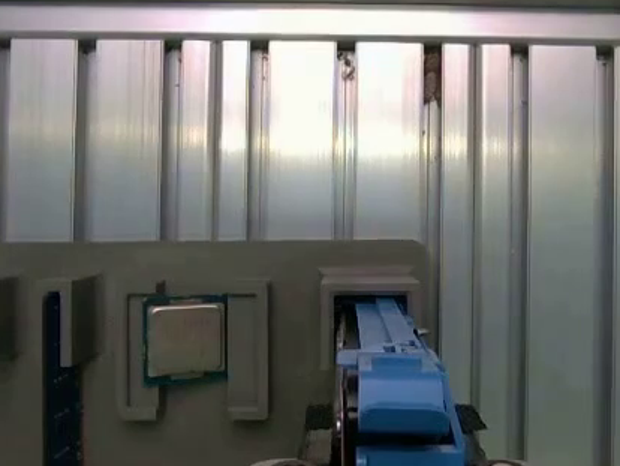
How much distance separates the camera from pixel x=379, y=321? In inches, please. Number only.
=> 7.7
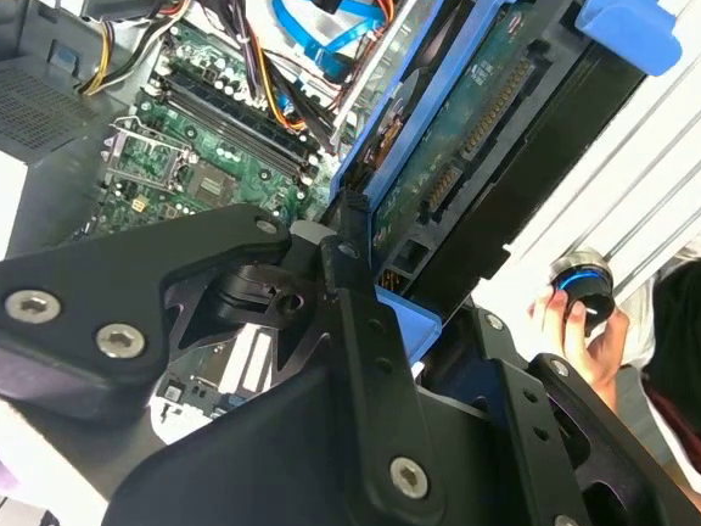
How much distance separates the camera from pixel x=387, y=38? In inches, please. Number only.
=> 10.7
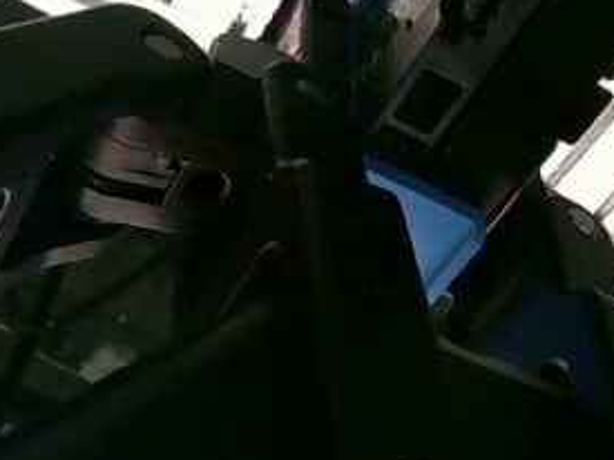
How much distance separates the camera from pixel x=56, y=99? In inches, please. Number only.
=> 3.6
